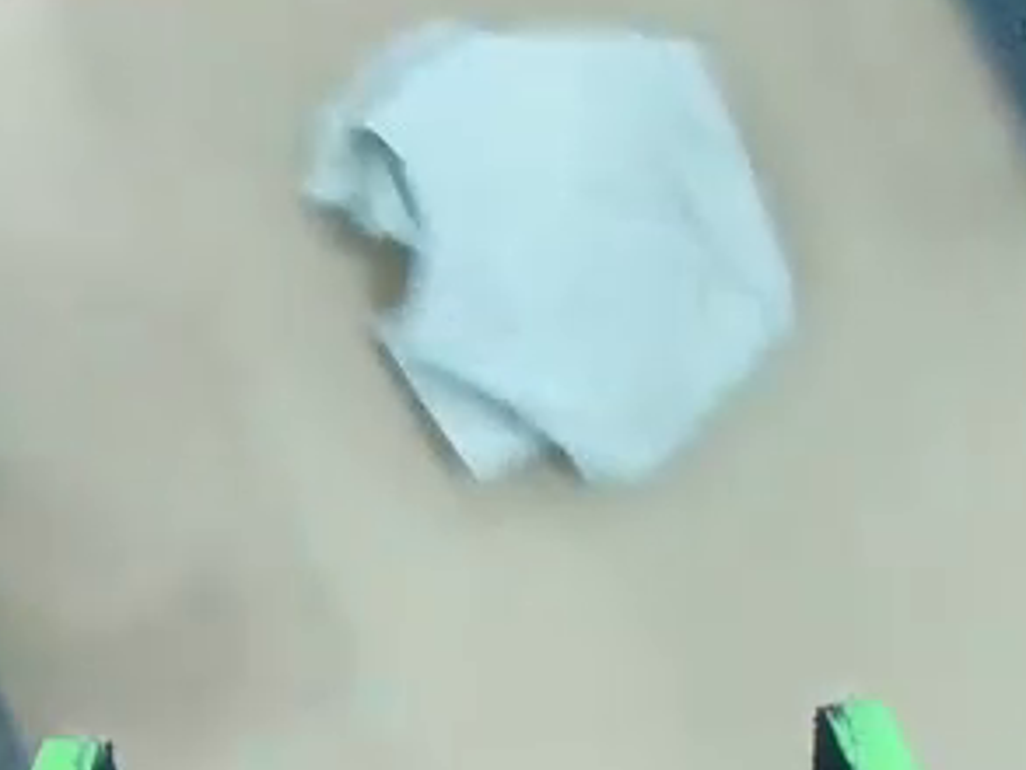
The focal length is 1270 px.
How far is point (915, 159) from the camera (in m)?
0.59
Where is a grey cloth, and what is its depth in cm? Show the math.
Location: (558, 169)
Edges: (456, 26), (670, 455)
Size in pixels = √((670 − 456)² + (455 − 26)²) = 479 px
Real size ≈ 19.5 cm
Depth = focal length × real size ÷ size in pixels = 1270 × 19.5 ÷ 479 = 51.7 cm
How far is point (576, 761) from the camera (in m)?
0.52
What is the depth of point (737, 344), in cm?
52.5
